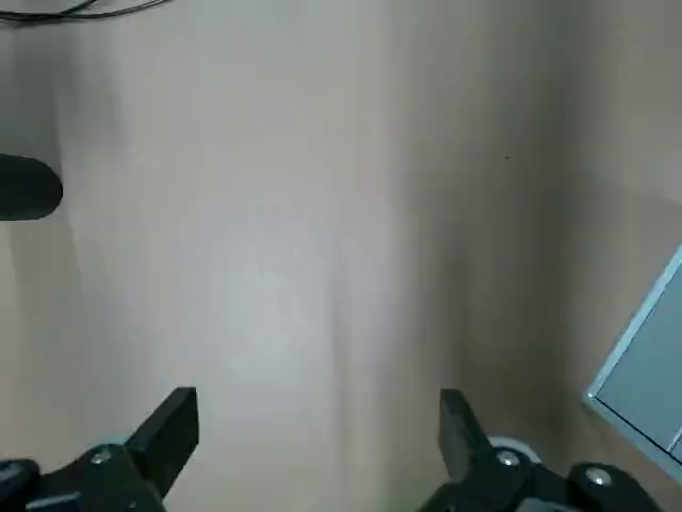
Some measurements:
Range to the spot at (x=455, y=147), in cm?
Approximately 62.6cm.
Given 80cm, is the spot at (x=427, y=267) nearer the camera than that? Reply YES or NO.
YES
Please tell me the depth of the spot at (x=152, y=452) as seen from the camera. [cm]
It's roughly 11.0cm from the lens.
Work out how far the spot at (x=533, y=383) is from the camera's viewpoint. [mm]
672mm.
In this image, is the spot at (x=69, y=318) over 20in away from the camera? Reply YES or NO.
YES
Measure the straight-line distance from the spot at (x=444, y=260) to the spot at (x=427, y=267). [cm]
~2.8cm
